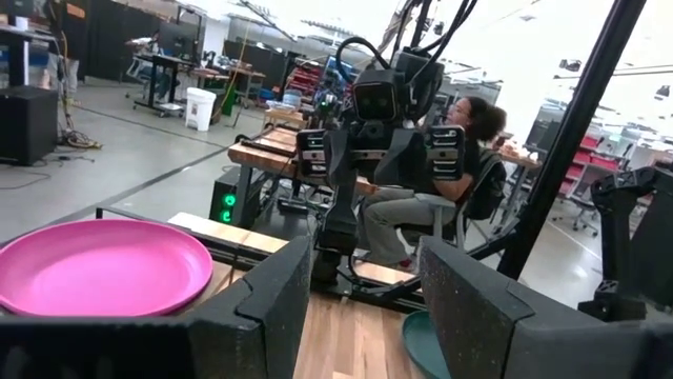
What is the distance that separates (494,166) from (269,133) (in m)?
1.456

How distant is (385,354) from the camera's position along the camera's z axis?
597 mm

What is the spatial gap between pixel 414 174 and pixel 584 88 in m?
0.460

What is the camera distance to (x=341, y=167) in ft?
1.110

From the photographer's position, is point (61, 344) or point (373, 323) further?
point (373, 323)

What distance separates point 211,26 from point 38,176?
344.0 cm

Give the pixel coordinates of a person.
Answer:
(462, 116)

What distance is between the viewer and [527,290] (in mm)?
70

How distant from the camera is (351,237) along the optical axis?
68.3 centimetres

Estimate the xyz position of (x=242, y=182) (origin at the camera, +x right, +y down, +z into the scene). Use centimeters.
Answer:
(-52.3, -5.3, 185.0)

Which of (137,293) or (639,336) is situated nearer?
(639,336)

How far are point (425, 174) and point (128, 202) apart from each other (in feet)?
9.667

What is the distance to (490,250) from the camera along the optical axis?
681 mm

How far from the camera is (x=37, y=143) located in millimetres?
2916

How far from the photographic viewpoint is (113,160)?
3.412 metres

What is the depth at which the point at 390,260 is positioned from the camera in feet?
7.100

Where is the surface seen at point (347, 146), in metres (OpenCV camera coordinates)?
(0.009, -0.049, 0.365)

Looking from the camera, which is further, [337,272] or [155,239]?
[337,272]
